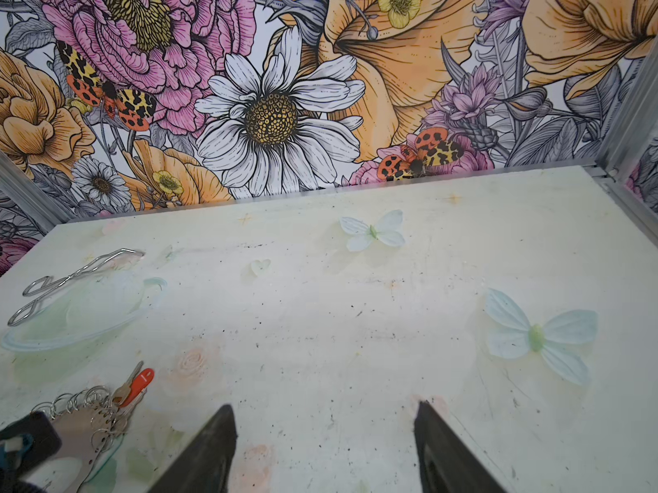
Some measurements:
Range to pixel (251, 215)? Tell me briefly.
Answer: Roughly 54.2 cm from the viewpoint.
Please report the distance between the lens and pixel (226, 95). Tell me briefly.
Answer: Approximately 48.4 cm.
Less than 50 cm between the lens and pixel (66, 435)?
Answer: Yes
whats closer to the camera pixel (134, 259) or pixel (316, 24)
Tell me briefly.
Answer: Closer: pixel (316, 24)
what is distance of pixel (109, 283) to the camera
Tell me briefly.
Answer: Depth: 48.0 cm.
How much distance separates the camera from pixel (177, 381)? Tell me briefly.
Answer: It's 32.7 cm away.
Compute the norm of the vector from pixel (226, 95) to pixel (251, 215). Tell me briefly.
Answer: roughly 19.6 cm
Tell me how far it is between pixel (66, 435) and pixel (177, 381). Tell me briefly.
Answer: ~13.4 cm
